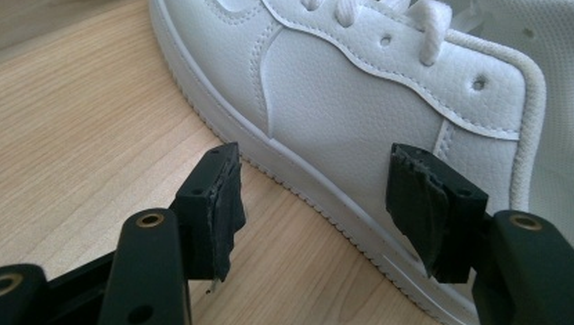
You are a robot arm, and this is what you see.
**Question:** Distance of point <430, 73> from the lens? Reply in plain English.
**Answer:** 93 mm or so.

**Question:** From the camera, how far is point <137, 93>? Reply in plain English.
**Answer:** Somewhere near 158 mm.

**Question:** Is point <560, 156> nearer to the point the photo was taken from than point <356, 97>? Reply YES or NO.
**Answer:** NO

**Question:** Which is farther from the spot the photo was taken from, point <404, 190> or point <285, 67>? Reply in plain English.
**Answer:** Point <285, 67>, I'd say.

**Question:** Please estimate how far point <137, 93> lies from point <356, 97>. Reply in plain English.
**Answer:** About 116 mm apart.

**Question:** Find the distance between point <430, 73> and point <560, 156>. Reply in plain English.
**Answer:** Around 85 mm, point to point.

